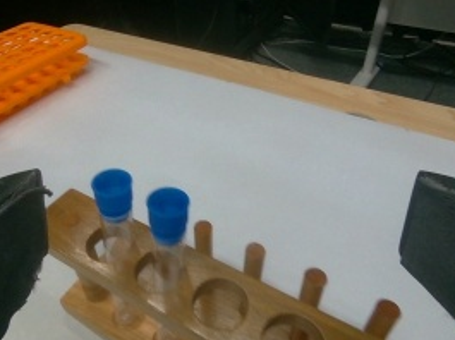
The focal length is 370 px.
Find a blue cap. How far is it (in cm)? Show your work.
Position in the image: (169, 201)
Opposite edges: (167, 188), (167, 244)
Size in the image = 244 - 188 = 56 px
True size ≈ 2.2 cm
Depth = focal length * true size / size in the image = 370 * 2.2 / 56 = 14.5 cm
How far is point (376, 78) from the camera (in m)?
1.645
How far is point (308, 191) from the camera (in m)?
0.310
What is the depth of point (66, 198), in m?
0.201
